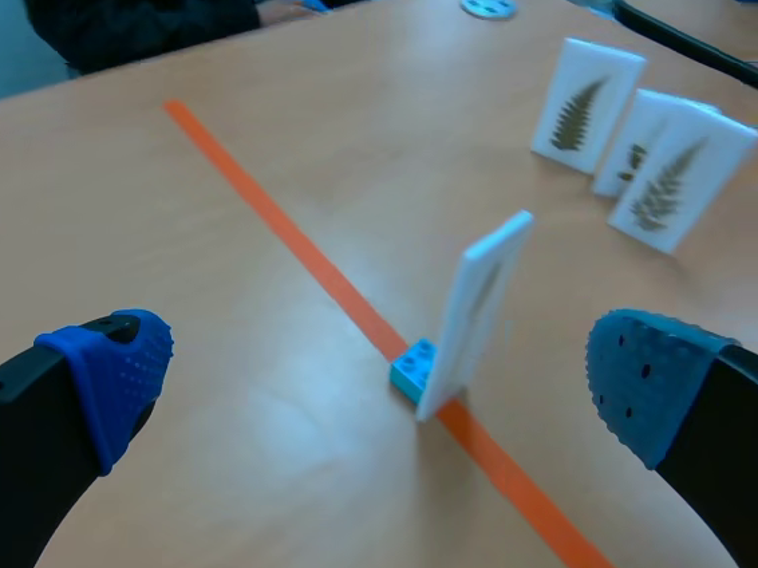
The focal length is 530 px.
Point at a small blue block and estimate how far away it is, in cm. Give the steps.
Location: (413, 369)
Edge pixels: (402, 393), (422, 339)
Size in pixels = √((422 − 402)² + (393 − 339)²) = 58 px
True size ≈ 3.7 cm
Distance from the camera = focal length × true size / size in pixels = 530 × 3.7 / 58 = 33.8 cm
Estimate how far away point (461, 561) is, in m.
0.284
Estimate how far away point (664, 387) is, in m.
0.089
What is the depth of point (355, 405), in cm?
33.8
